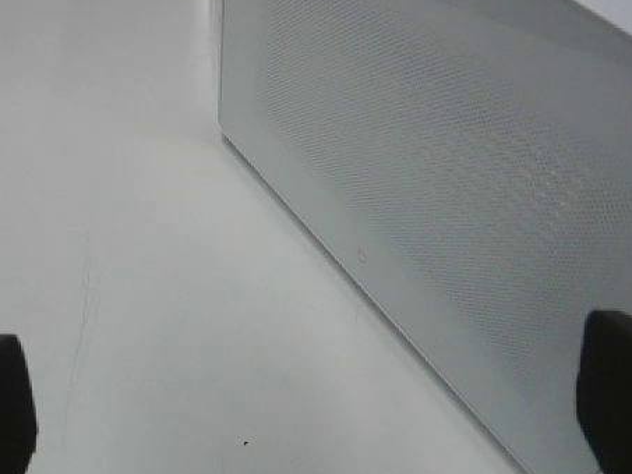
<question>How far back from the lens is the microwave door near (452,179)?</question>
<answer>311 mm.</answer>
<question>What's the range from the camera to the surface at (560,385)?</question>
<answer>It's about 312 mm away.</answer>
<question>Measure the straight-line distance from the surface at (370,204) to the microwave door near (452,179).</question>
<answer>79 mm or so.</answer>
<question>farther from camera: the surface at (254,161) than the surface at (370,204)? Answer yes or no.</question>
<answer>yes</answer>
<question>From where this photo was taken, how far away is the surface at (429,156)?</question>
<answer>Somewhere near 318 mm.</answer>
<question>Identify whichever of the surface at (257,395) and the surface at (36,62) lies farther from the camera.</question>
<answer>My answer is the surface at (36,62).</answer>
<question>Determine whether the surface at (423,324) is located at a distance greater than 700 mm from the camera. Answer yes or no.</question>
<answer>no</answer>
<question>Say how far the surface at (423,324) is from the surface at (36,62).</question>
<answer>roughly 411 mm</answer>
